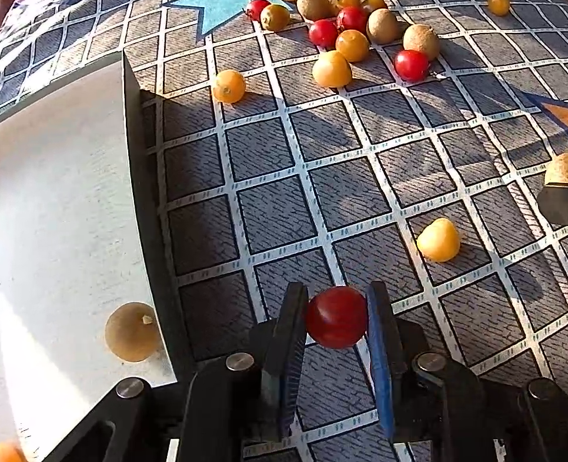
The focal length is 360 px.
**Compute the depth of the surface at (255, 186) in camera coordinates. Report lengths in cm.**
About 19.3 cm

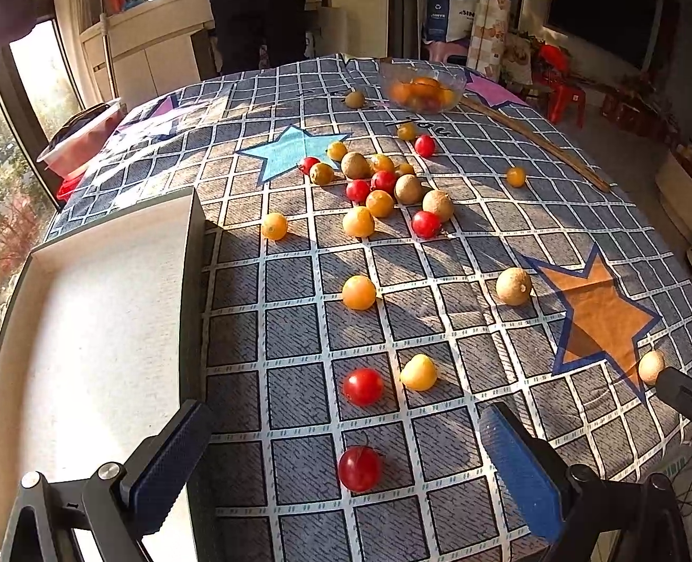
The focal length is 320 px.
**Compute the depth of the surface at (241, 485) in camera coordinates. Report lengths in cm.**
About 14.1 cm

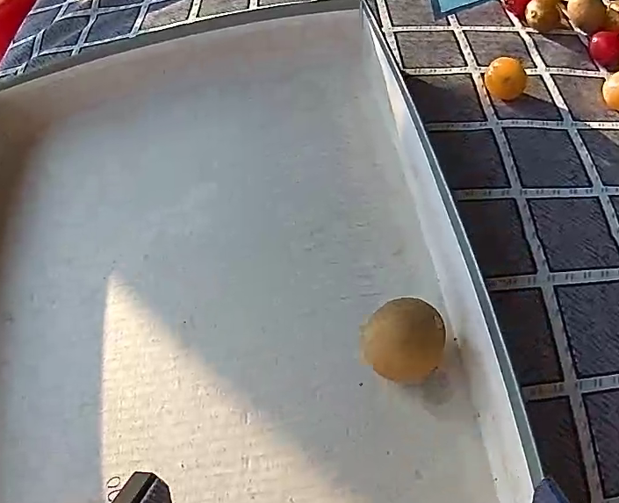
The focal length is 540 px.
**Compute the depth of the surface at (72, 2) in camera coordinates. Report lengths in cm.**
About 37.5 cm

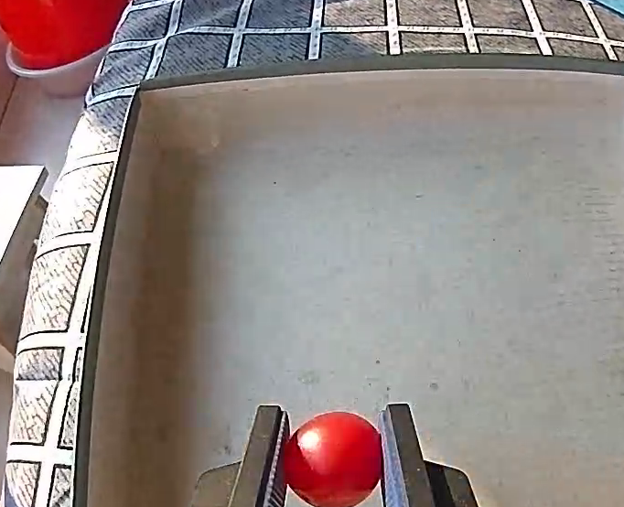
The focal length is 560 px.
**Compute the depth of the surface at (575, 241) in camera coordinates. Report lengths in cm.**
About 19.4 cm

